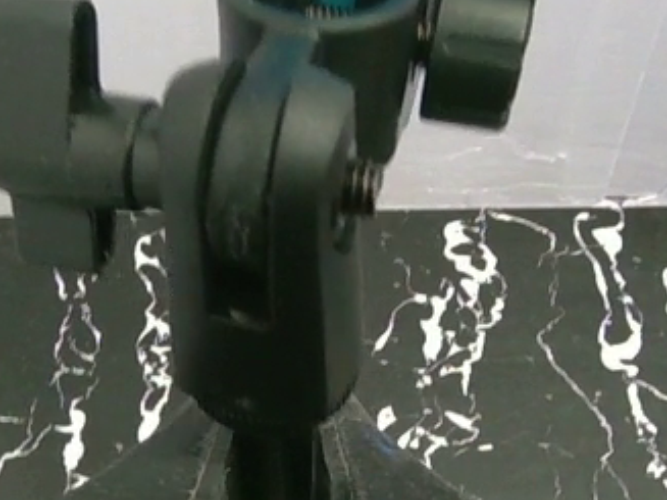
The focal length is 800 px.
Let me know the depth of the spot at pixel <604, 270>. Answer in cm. 41.9
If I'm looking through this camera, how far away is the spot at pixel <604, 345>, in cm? 38.7
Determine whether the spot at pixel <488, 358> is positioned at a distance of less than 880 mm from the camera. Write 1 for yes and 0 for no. 1
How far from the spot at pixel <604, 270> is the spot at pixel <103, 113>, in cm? 37.3
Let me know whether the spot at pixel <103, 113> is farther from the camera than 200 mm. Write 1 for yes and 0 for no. 0
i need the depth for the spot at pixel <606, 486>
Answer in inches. 13.3
